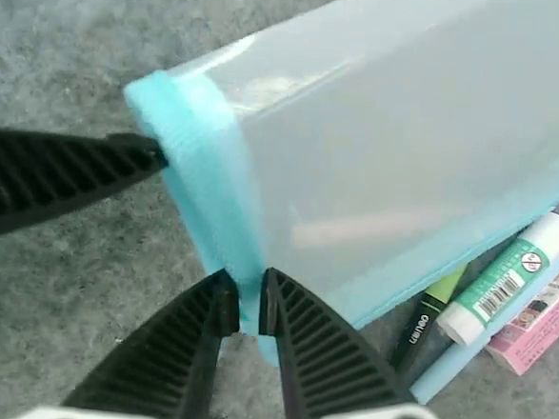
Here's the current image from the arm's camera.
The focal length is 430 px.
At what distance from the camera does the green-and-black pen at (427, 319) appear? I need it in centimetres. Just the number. 22
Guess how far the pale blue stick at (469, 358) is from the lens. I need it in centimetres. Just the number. 22
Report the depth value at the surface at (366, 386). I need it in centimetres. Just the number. 8
